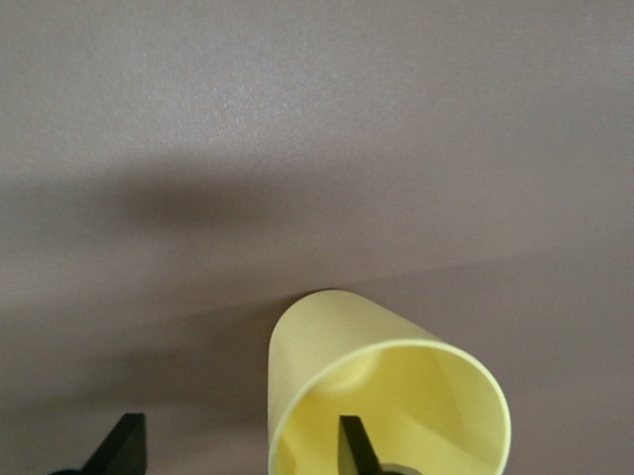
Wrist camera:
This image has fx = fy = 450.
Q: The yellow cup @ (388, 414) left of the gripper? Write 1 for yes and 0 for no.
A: 0
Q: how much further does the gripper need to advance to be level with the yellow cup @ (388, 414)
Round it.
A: 3 centimeters
